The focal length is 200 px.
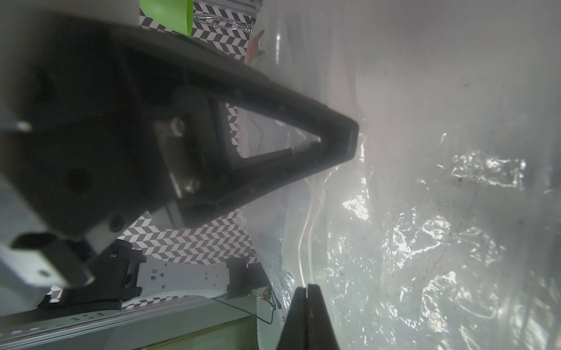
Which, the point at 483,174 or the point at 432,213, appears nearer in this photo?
the point at 483,174

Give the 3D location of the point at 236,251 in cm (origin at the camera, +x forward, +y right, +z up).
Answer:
(73.6, -17.1, -25.6)

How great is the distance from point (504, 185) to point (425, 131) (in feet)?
0.137

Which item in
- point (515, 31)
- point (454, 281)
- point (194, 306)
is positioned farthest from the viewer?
point (194, 306)

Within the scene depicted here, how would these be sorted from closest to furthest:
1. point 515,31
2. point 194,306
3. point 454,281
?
point 515,31 < point 454,281 < point 194,306

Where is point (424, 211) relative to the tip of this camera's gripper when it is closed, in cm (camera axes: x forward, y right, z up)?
(2.0, 7.8, 3.3)

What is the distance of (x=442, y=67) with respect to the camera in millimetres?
103

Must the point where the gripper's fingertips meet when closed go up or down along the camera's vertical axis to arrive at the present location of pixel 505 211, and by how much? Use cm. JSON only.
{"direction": "up", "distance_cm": 3.8}

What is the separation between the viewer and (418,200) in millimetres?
118

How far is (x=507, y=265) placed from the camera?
3.29 inches

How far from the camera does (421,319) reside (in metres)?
0.118

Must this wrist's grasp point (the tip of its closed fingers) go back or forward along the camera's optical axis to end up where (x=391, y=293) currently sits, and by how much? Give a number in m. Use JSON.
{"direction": "forward", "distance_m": 0.044}

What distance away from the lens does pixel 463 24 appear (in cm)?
9.4

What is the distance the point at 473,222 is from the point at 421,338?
75mm

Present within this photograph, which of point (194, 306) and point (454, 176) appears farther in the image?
point (194, 306)

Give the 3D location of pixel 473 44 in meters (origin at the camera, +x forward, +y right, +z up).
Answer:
(0.091, 0.088, 0.058)

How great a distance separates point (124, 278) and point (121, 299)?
0.109ft

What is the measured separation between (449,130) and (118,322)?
3.062 feet

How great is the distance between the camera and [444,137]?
0.103 meters

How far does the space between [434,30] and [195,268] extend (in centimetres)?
50.3

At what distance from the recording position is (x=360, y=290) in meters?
0.166

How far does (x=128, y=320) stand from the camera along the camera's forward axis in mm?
643

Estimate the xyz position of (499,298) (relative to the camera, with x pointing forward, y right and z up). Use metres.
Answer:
(0.086, 0.096, -0.050)

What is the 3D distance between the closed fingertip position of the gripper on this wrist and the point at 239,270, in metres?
0.452

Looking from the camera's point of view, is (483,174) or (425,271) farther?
(425,271)

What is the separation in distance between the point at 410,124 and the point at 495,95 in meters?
0.038

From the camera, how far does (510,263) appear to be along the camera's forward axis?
0.272ft
